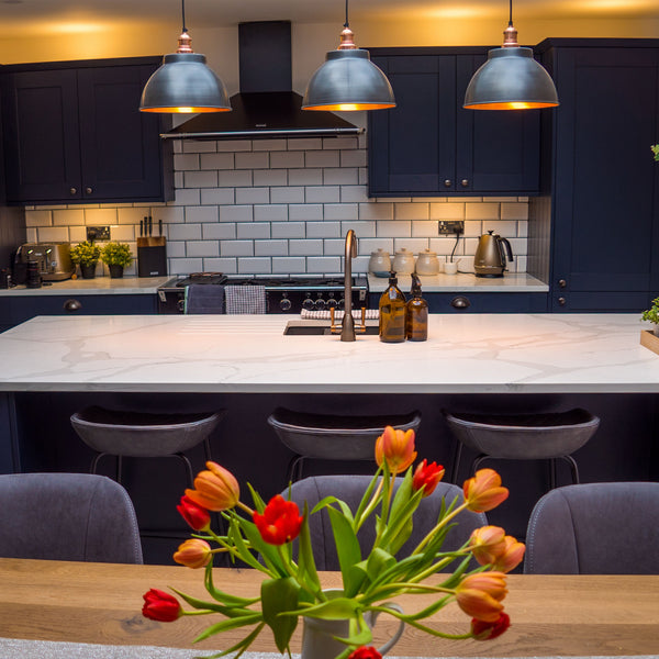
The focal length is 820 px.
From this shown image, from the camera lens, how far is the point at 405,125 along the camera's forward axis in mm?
5109

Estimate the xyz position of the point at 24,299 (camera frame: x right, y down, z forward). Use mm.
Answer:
(-1879, -186, 5074)

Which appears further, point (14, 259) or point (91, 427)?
point (14, 259)

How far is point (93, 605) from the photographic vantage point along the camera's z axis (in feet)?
4.58

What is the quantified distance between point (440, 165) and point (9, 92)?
2.79m

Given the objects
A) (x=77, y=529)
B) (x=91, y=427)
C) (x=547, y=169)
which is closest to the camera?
(x=77, y=529)

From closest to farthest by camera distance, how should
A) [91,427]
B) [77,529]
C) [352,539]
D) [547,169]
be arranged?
[352,539], [77,529], [91,427], [547,169]

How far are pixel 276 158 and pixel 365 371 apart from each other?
3247 mm

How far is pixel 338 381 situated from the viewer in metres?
2.44

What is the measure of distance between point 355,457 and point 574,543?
0.94 m

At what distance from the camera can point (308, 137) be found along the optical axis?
509 centimetres

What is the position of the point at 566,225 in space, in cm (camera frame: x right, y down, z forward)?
(142, -62, 493)

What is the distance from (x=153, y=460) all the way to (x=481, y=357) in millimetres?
1221

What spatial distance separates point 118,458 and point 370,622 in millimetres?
2015

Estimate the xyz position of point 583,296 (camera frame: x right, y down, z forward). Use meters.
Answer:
(1.53, -0.20, 4.96)

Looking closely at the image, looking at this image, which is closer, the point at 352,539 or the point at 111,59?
the point at 352,539

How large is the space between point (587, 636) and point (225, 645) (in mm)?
562

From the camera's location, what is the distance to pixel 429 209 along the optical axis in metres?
5.50

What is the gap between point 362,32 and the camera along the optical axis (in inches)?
209

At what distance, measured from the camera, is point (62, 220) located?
18.6 ft

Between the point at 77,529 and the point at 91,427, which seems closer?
the point at 77,529

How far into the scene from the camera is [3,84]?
526 centimetres

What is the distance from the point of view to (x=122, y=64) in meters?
5.16
